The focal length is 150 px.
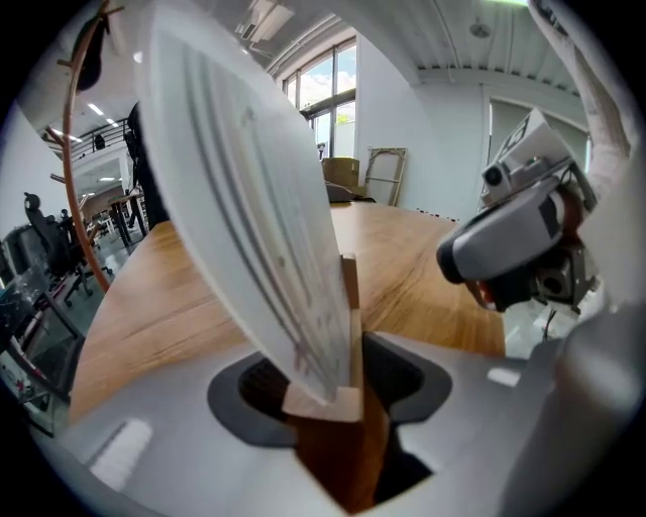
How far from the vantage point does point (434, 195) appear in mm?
1941

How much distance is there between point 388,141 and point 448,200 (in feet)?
4.618

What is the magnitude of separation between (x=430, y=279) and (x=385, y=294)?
8.5 centimetres

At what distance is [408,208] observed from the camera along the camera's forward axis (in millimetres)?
2311

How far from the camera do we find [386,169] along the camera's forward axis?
7.669 ft

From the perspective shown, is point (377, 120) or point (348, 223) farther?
point (377, 120)

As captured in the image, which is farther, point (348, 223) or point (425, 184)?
point (425, 184)

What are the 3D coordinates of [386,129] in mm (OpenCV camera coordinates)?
(1032, -2226, 2072)

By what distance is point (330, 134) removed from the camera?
3.249m

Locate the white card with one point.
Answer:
[243,182]

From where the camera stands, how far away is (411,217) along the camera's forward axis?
0.537 m

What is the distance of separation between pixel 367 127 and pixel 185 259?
3.374 metres

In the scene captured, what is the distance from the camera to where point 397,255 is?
0.249m

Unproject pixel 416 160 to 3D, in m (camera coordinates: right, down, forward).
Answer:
(1.410, -1.542, 1.942)

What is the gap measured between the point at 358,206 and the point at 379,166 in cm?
239.0

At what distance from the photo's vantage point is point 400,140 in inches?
78.58

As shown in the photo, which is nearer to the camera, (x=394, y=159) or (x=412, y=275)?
(x=412, y=275)

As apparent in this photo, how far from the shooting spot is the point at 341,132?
3039mm
